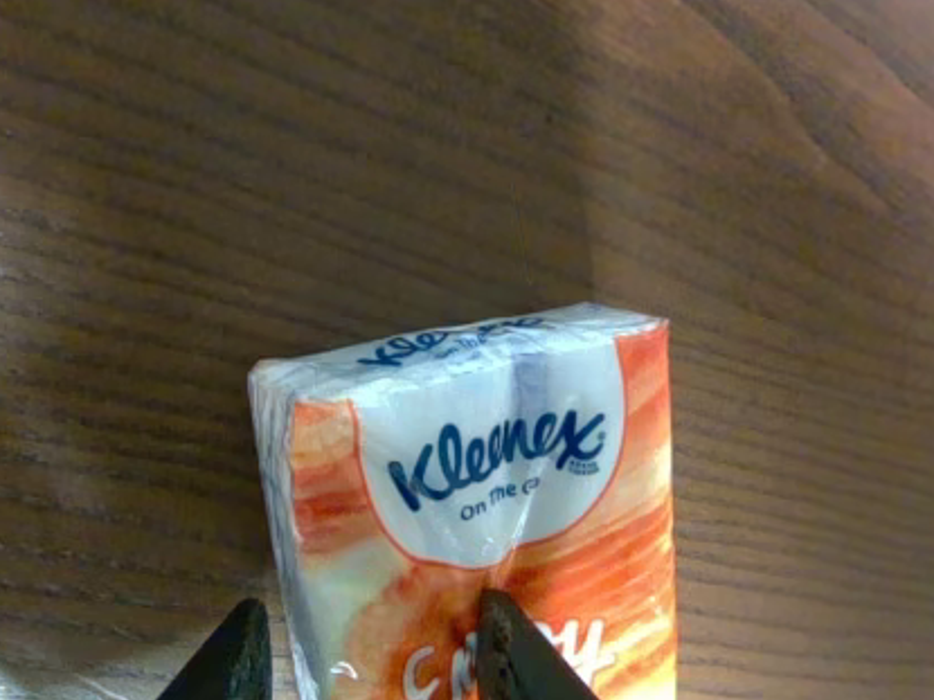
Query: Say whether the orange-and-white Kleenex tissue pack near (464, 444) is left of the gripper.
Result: no
